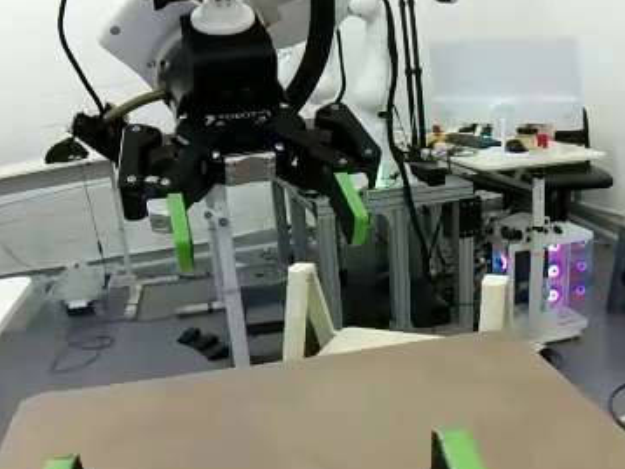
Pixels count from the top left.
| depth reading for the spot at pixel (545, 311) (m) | 2.76 |
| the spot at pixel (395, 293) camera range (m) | 2.45 |
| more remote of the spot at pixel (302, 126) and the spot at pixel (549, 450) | spot at pixel (549, 450) |
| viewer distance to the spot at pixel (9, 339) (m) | 3.21 |
